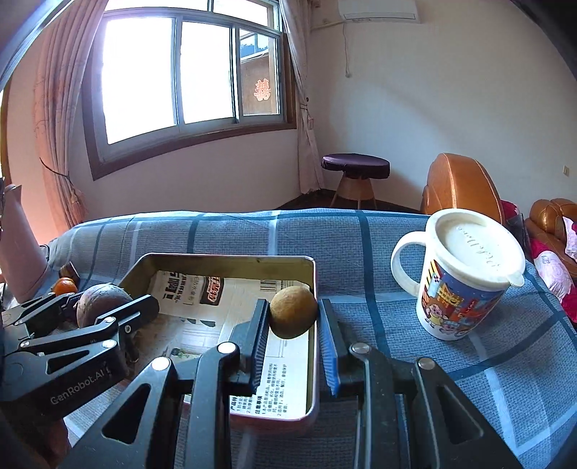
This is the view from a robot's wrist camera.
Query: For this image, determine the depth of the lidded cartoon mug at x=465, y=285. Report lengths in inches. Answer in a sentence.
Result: It's roughly 4.6 inches from the lens.
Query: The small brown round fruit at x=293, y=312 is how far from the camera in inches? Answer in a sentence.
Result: Its depth is about 4.2 inches.
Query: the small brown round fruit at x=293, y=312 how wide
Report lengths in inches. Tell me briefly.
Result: The small brown round fruit at x=293, y=312: about 1.0 inches.
